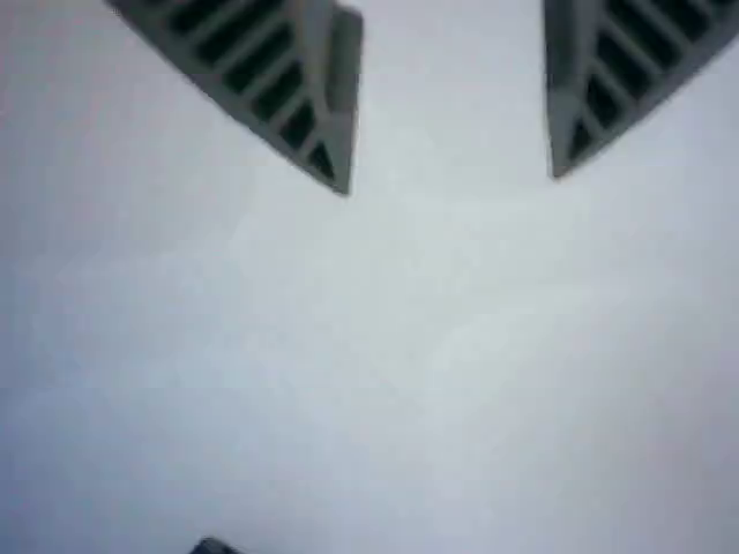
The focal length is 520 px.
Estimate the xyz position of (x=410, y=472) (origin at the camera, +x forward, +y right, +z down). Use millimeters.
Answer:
(212, 17, 79)

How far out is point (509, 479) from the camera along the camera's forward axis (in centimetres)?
21.1

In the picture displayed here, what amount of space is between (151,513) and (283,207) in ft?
0.469

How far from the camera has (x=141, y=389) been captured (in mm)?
210

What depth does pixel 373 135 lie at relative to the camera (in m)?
0.184

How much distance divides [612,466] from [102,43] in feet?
0.809

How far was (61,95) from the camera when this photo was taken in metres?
0.186

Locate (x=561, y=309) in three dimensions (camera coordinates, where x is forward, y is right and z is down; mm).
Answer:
(195, 72, 12)

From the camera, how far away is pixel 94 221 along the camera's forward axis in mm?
195

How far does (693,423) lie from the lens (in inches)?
7.94

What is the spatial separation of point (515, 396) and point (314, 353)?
0.080m

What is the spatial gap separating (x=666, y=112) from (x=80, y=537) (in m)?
0.287

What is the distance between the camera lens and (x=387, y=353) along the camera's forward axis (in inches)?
7.95

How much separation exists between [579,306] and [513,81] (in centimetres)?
8.4

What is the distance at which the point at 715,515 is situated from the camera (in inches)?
8.28

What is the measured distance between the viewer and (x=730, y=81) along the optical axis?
0.574 ft

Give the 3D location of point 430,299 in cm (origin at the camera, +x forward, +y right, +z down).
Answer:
(19.6, 2.3, 0.8)

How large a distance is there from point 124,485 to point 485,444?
0.496 ft
